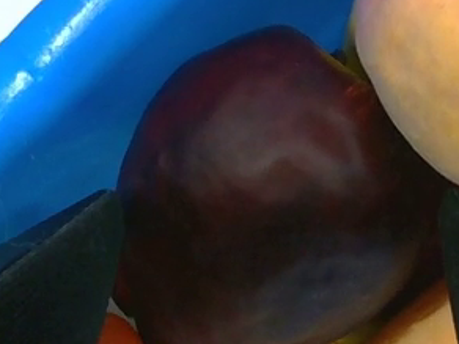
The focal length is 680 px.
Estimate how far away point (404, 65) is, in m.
0.114
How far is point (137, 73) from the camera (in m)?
0.133
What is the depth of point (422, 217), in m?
0.141
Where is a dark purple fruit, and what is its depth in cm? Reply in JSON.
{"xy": [280, 190], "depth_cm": 12.7}
